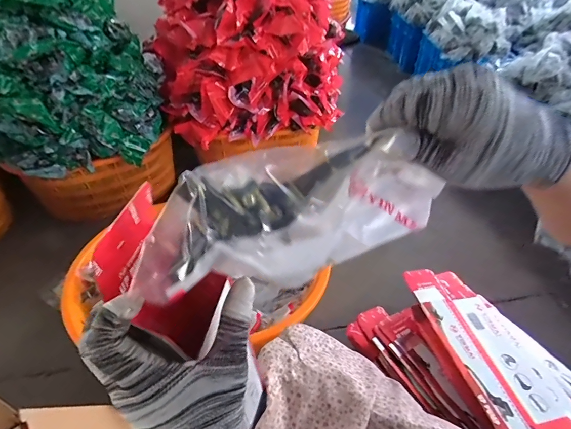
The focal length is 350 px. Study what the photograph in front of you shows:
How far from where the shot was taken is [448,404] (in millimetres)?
668

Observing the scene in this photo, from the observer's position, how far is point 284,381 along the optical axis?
0.48m

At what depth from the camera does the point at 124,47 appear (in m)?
1.11

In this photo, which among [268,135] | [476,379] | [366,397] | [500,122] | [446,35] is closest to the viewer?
[500,122]

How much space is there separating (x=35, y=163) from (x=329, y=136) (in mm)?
937

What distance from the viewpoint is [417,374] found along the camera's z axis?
71.0cm

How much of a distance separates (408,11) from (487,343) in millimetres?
2358

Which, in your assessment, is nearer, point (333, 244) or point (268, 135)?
point (333, 244)

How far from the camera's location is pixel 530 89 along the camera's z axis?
136.6cm

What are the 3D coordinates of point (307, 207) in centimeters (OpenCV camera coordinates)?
(1.4, -0.5, 22.3)

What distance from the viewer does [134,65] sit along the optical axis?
1.09m

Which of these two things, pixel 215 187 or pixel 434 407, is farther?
pixel 434 407

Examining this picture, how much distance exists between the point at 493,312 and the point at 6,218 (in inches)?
60.19

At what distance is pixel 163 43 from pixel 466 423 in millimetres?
1251

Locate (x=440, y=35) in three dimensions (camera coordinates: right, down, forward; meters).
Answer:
(0.795, -0.918, 1.824)

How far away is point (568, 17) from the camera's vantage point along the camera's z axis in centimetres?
153.5

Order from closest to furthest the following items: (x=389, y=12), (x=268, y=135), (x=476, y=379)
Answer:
1. (x=476, y=379)
2. (x=268, y=135)
3. (x=389, y=12)

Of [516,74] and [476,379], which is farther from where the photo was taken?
[516,74]

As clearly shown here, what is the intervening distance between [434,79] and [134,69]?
1084mm

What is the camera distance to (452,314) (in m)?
0.73

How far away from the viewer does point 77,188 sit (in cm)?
115.7

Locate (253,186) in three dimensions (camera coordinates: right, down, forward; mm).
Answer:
(-20, -17, 220)

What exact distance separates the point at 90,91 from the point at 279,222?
101.4 cm
